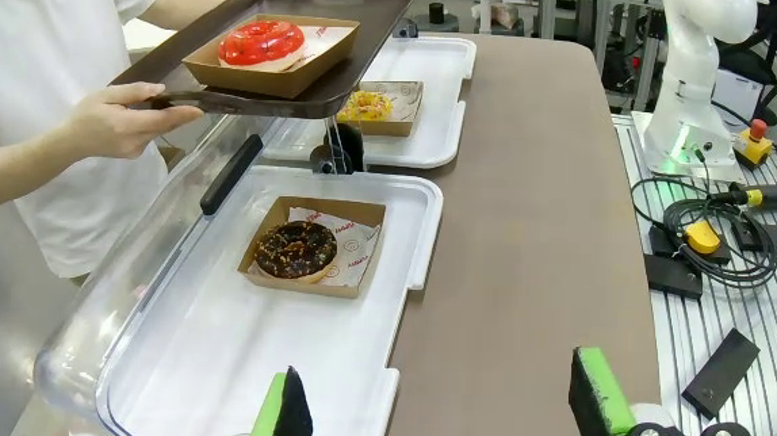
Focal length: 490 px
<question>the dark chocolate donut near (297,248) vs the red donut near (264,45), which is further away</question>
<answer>the dark chocolate donut</answer>
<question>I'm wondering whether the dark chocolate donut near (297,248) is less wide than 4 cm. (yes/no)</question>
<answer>no</answer>
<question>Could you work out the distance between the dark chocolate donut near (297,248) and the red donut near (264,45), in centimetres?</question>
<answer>22.4 cm</answer>
